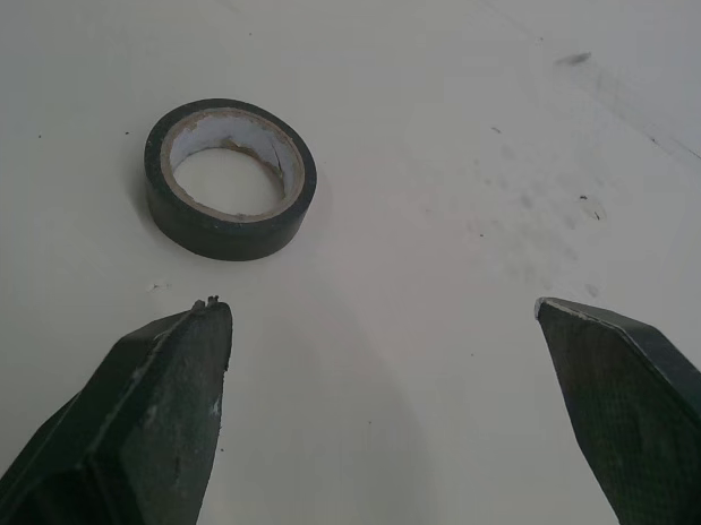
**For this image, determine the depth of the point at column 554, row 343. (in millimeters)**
Roughly 93 millimeters

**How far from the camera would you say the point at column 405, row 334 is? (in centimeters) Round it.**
Roughly 15 centimeters

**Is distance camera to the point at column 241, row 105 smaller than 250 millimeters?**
Yes

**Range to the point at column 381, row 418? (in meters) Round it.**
Roughly 0.13 meters

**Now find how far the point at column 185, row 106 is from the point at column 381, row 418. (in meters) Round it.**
Roughly 0.11 meters

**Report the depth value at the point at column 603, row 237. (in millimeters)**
Roughly 211 millimeters

